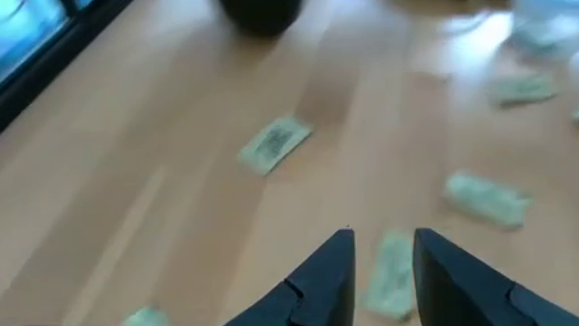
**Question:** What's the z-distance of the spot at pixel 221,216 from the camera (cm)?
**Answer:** approximately 32 centimetres

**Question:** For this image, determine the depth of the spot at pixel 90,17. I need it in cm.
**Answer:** approximately 48 centimetres

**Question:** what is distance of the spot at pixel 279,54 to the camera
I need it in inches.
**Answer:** approximately 18 inches

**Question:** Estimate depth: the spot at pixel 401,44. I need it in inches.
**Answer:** approximately 18 inches

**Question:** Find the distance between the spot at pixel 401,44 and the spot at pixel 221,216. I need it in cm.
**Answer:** approximately 28 centimetres

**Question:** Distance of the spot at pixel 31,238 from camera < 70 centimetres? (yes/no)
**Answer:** yes

